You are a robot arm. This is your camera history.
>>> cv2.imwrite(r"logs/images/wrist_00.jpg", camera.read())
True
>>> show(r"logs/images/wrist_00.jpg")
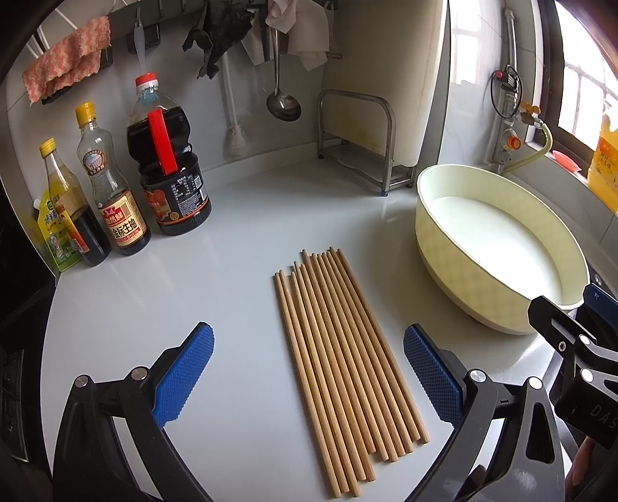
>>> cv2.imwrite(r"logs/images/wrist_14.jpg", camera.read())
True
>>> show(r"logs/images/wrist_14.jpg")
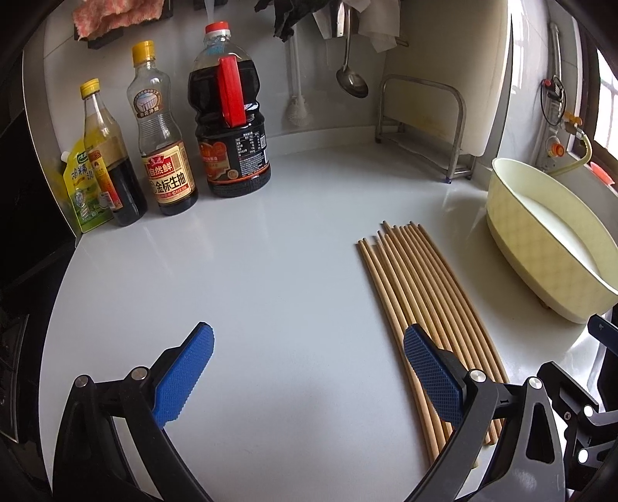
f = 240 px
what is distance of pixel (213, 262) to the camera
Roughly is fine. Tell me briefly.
Depth: 9 inches.
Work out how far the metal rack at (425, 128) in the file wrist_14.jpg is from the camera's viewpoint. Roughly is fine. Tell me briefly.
Maybe 14 inches.
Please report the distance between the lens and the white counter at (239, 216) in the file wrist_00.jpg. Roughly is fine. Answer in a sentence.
The depth is 14 inches.
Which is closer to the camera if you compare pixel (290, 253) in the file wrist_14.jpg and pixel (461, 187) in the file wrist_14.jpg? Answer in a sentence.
It looks like pixel (290, 253) in the file wrist_14.jpg is nearer.
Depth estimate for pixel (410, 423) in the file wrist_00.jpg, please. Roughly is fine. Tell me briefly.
Roughly 6 inches from the viewpoint.
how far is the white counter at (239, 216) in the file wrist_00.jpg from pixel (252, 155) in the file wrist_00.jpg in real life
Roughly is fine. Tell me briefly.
Close to 7 inches.
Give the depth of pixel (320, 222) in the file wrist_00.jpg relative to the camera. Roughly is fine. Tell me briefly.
Estimated at 14 inches.
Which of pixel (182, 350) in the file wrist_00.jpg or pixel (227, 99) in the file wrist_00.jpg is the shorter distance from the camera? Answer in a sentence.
Pixel (182, 350) in the file wrist_00.jpg is closest.
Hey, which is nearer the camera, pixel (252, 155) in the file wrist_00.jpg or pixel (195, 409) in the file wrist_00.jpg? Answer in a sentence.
Pixel (195, 409) in the file wrist_00.jpg is nearer the lens.
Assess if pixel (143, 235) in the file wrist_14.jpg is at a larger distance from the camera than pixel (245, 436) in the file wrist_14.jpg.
yes
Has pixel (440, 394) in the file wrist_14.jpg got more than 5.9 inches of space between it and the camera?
no
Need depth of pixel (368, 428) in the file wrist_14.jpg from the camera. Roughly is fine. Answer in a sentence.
It's roughly 5 inches from the lens.
